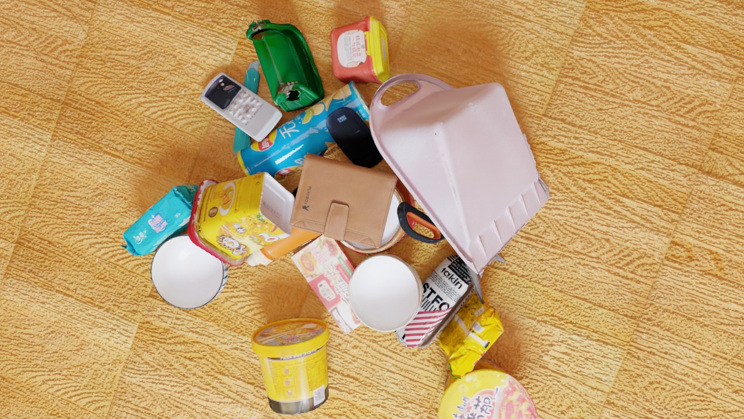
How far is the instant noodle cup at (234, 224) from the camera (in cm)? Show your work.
Edges: (189, 219), (290, 219)
True span across the view ~ 15.0 cm
Span in pixels = 290 - 189 = 101 px
Focal length ~ 530 px
Depth = focal length * true span / span in pixels = 530 * 15.0 / 101 = 78.7 cm
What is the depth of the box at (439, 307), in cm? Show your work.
Edges: (465, 264), (402, 344)
True span across the view ~ 16.0 cm
Span in pixels = sqrt((465 - 402)**2 + (344 - 264)**2) = 102 px
Depth = focal length * true span / span in pixels = 530 * 16.0 / 102 = 83.1 cm
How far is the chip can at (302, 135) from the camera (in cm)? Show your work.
Edges: (245, 173), (364, 100)
True span across the view ~ 21.5 cm
Span in pixels = sqrt((364 - 245)**2 + (173 - 100)**2) = 140 px
Depth = focal length * true span / span in pixels = 530 * 21.5 / 140 = 81.4 cm
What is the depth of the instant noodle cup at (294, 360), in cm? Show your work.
Edges: (290, 319), (290, 414)
True span across the view ~ 14.6 cm
Span in pixels = 414 - 319 = 95 px
Depth = focal length * true span / span in pixels = 530 * 14.6 / 95 = 81.5 cm
